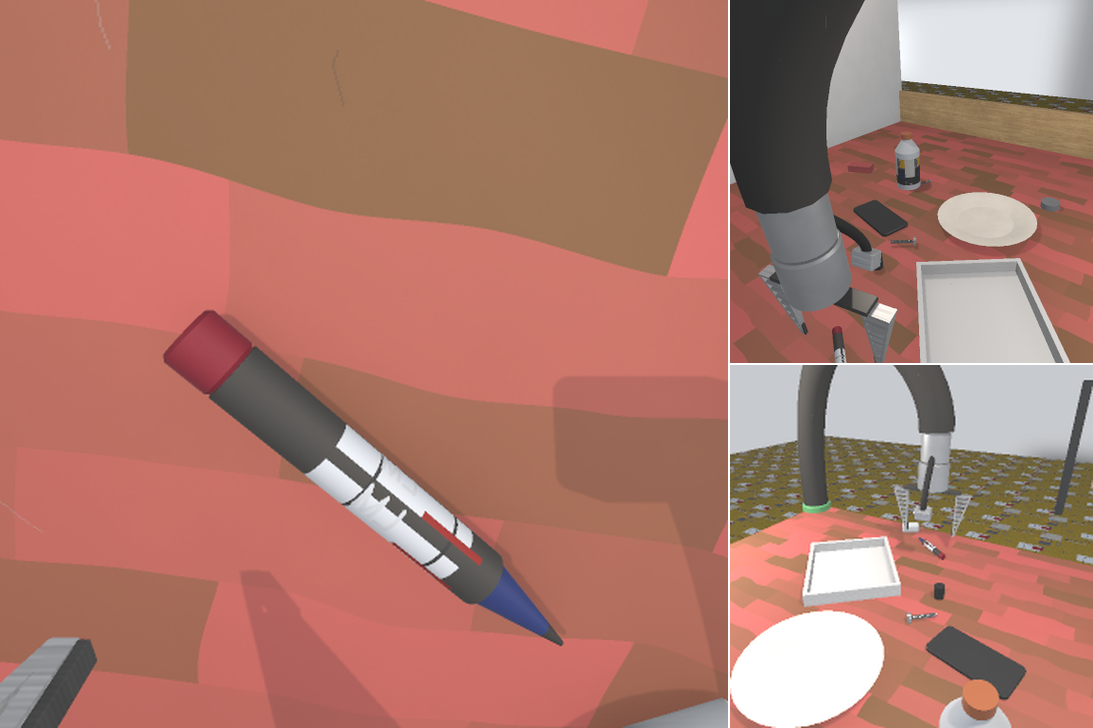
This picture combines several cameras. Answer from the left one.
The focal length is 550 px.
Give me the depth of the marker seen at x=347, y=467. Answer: 11.8 cm
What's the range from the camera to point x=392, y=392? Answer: 12.7 cm
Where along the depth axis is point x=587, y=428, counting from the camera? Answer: 12.7 cm
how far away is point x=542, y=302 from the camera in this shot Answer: 11.7 cm
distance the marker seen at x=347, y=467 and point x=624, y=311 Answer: 7.0 cm
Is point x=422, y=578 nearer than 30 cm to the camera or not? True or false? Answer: true
